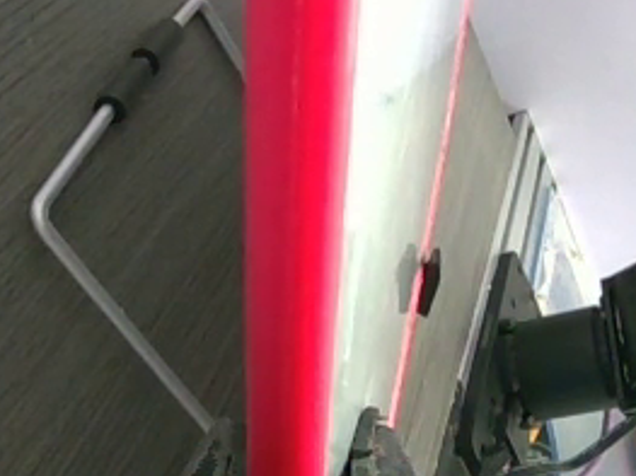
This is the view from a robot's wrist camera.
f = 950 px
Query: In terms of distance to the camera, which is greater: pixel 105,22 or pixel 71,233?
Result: That's pixel 105,22.
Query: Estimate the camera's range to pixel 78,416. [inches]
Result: Approximately 10.1 inches.
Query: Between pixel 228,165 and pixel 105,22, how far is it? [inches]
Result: Roughly 2.9 inches in a straight line.
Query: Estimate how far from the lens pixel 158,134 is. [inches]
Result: About 12.9 inches from the camera.
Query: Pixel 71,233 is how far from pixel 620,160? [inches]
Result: approx 25.3 inches
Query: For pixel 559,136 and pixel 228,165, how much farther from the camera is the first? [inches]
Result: 18.1 inches more distance.
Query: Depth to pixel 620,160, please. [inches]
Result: Somewhere near 32.4 inches.
